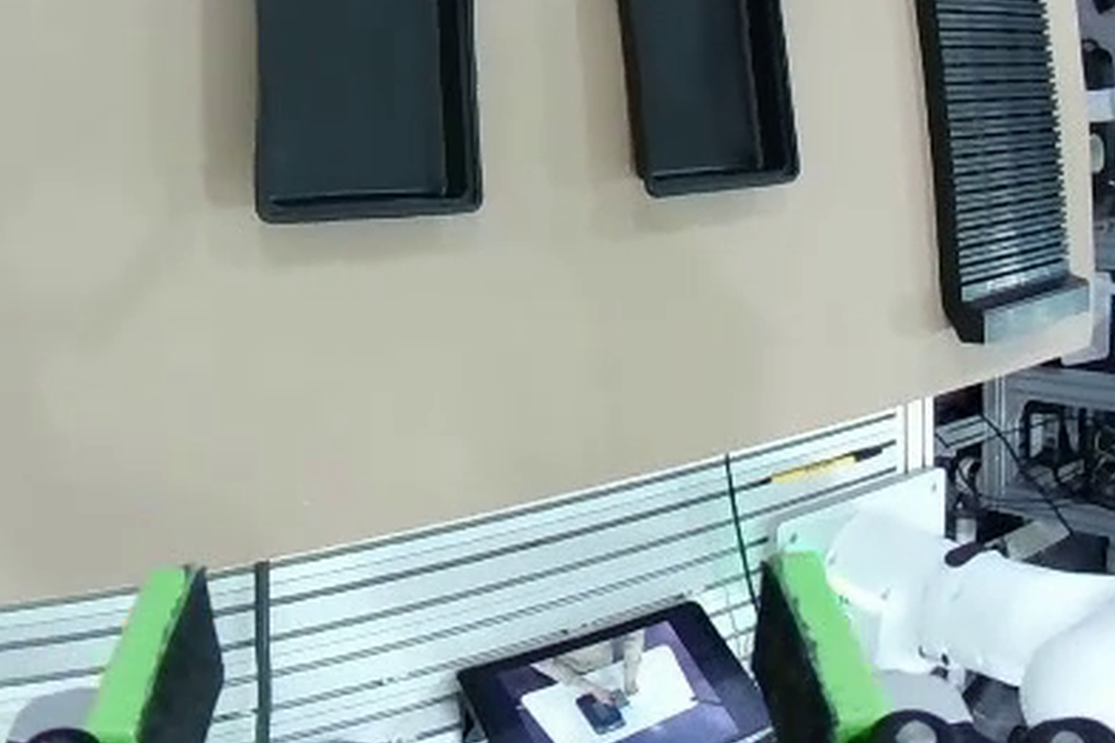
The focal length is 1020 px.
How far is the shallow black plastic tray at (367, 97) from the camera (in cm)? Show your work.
Physical span ≈ 12.9 cm
Opposite edges: (261, 57), (473, 51)
Span in pixels = √((473 - 261)² + (57 - 51)²) = 212 px
Distance = focal length · physical span / span in pixels = 1020 · 12.9 / 212 = 62.1 cm
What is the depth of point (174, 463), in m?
0.57
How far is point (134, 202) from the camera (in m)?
0.56
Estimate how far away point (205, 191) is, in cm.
57.4
